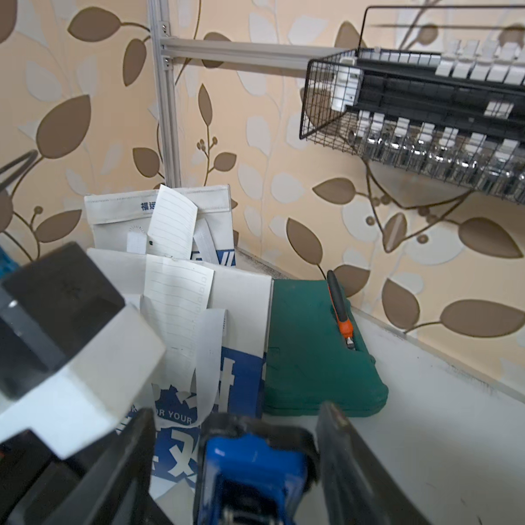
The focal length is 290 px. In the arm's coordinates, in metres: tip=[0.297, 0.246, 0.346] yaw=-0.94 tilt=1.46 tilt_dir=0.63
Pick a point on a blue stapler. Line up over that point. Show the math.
Blue stapler: pixel (250, 473)
Going straight down, the gripper lands at: (231, 442)
Gap right in the image ≈ 0.007 m
Gap up in the image ≈ -0.005 m
Image right, in the arm's axes = (cos(yaw), sin(yaw)) = (cos(-0.94), sin(-0.94)) = (0.590, -0.808)
Image up, in the arm's axes = (-sin(yaw), cos(yaw)) = (0.808, 0.590)
Move = gap right * image right + gap up * image up = 0.007 * (0.590, -0.808) + (-0.005) * (0.808, 0.590) = (0.000, -0.009) m
Goal = tip + move = (0.297, 0.246) + (0.000, -0.009) = (0.297, 0.237) m
Distance to move = sqrt(0.000^2 + (-0.009)^2) = 0.009 m
Lined up to begin with (within 0.02 m)? 0.009 < 0.02, so yes
